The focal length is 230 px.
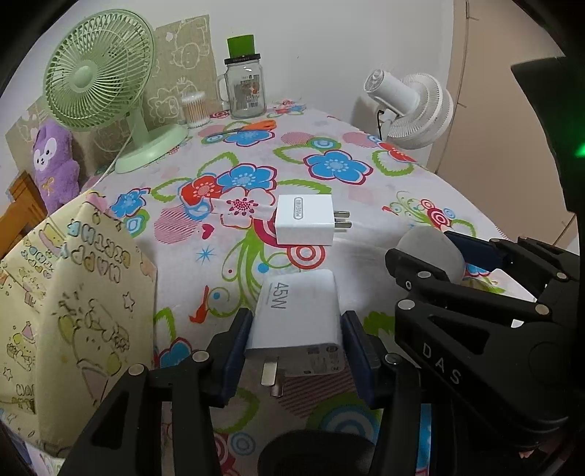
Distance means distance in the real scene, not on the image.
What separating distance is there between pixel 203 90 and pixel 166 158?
249 millimetres

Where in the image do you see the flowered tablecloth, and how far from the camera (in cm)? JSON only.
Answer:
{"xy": [329, 147], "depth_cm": 29.2}

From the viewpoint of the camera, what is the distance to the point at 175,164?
294 millimetres

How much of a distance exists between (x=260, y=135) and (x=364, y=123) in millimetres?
586

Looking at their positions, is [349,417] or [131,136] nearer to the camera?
[349,417]

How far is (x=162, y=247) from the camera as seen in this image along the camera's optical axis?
0.628 ft

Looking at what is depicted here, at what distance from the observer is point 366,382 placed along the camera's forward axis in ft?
0.22

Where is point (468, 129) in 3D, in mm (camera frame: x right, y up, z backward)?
(838, 608, -711)

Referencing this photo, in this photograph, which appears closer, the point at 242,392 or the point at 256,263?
the point at 242,392

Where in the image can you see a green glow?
(580, 150)

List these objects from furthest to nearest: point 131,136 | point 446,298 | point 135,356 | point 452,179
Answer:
point 452,179 > point 131,136 > point 135,356 > point 446,298

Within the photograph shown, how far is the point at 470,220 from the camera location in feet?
0.65

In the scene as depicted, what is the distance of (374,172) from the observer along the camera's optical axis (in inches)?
9.88

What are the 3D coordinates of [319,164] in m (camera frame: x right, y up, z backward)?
(0.031, 0.113, -0.261)

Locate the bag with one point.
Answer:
[70,293]

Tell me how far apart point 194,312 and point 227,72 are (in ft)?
1.46

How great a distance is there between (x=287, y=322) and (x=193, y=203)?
190mm

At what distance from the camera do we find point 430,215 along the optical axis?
0.20 metres

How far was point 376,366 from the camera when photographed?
0.07 m

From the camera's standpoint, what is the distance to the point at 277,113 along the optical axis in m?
0.40
